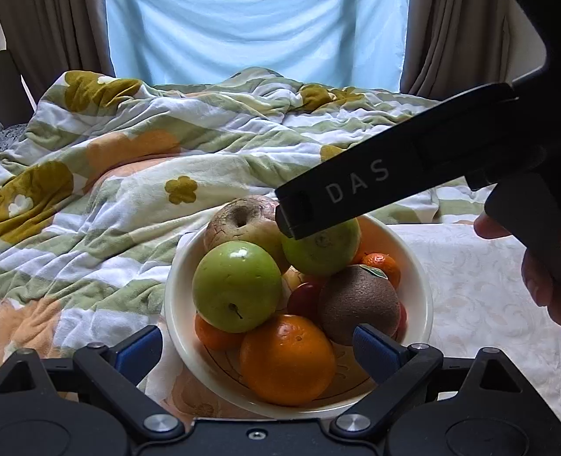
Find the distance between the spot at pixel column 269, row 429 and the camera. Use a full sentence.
Seen from the camera, the spot at pixel column 269, row 429 lies at a depth of 5.9 centimeters.
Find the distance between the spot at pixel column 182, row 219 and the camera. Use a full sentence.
Seen from the camera, the spot at pixel column 182, row 219 lies at a depth of 59.2 centimeters.
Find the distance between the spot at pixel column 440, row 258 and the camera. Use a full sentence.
Seen from the camera, the spot at pixel column 440, row 258 lies at a depth of 29.2 centimeters.
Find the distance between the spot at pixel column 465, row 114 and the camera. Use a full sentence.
Seen from the camera, the spot at pixel column 465, row 114 lies at a depth of 7.5 centimeters.
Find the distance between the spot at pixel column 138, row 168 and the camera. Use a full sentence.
Seen from the camera, the spot at pixel column 138, row 168 lies at a depth of 65.1 centimeters.
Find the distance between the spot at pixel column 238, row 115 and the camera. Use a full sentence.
Seen from the camera, the spot at pixel column 238, row 115 lies at a depth of 81.4 centimeters.
